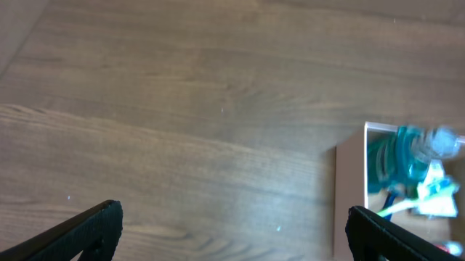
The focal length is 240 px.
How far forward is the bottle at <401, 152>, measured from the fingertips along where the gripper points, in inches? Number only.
7.0
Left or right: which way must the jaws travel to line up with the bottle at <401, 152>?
right
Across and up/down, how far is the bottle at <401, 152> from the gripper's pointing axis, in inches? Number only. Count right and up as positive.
(8.2, -3.1)
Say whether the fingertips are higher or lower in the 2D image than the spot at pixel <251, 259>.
higher
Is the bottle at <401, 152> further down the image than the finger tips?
no
